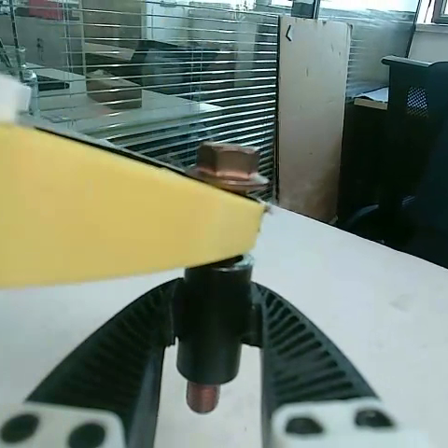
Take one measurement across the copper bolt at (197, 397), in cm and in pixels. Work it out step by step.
Physical size: about 1.0 cm
Edges: (186, 396), (218, 400)
Apparent size = sqrt((218 - 186)^2 + (400 - 396)^2) = 32 px
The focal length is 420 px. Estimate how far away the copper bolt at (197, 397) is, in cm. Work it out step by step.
Depth = focal length * physical size / apparent size = 420 * 1.0 / 32 = 13.1 cm
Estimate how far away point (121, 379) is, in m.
0.088
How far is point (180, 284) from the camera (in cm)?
12.9
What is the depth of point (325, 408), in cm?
8.0
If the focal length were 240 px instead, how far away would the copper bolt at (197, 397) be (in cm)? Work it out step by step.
Depth = focal length * physical size / apparent size = 240 * 1.0 / 32 = 7.5 cm
